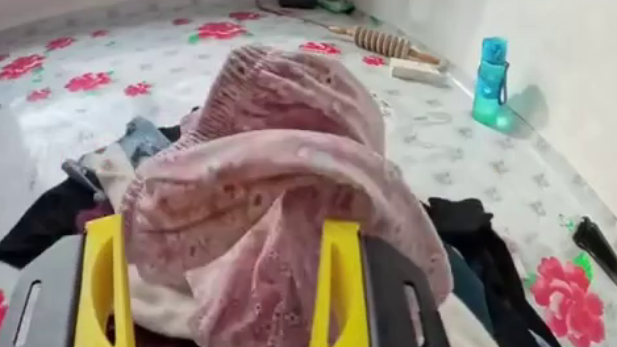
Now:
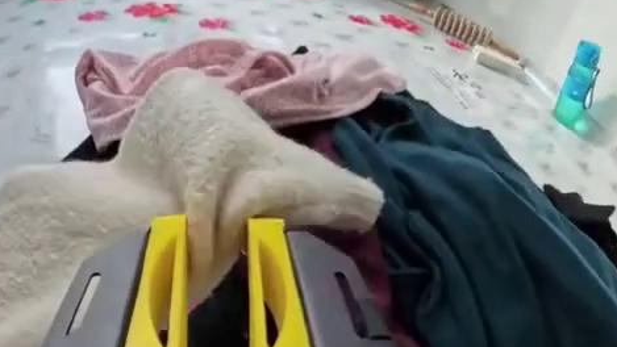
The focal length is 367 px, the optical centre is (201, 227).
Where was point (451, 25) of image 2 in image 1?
[370, 41]
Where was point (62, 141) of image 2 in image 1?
[6, 220]
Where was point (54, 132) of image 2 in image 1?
[1, 213]
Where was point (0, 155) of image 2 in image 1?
out of view
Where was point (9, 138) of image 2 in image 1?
out of view
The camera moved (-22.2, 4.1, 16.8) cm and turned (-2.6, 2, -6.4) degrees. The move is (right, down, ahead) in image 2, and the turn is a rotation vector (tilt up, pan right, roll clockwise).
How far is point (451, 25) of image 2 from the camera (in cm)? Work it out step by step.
In image 1: (370, 41)
Lens distortion: too large to triangulate
Estimated depth ≈ 104.5 cm
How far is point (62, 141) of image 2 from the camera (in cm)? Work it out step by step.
In image 1: (6, 220)
Lens distortion: too large to triangulate
Estimated depth ≈ 55.6 cm
